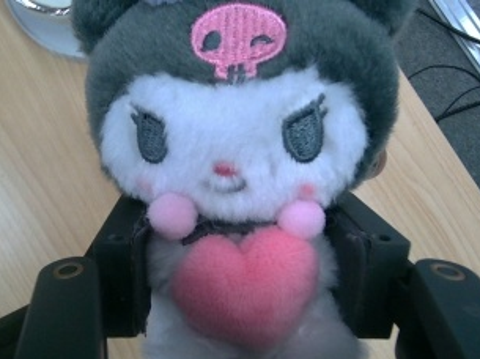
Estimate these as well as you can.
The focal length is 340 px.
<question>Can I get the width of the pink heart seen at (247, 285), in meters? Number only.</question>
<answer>0.027</answer>
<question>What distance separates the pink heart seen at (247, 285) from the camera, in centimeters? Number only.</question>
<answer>7.2</answer>
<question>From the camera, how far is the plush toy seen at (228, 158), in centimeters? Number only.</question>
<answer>7.2</answer>
